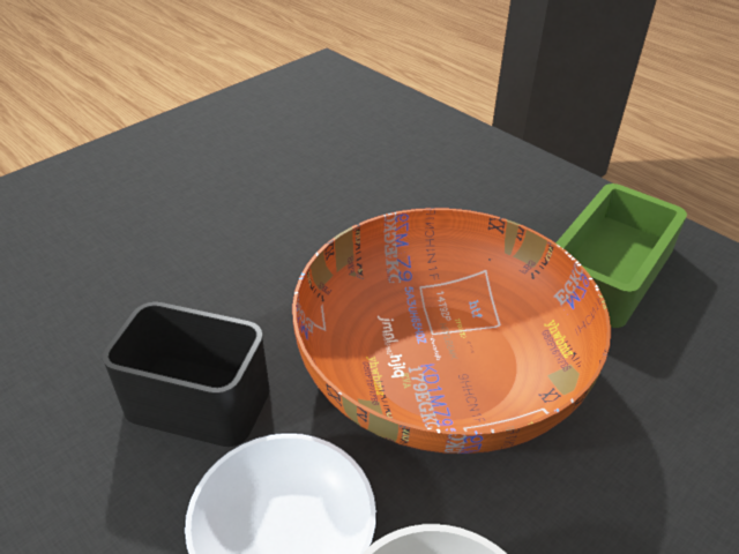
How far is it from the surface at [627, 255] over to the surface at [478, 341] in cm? 17
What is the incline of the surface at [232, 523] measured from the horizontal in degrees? 17
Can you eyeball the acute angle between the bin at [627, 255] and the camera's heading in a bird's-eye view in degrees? 36
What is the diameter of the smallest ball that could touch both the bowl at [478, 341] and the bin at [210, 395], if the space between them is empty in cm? 2
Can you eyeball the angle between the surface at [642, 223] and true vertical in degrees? 1
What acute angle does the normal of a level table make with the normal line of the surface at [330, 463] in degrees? 53
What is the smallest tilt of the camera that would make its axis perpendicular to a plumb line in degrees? 43
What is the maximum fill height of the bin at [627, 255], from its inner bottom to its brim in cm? 3
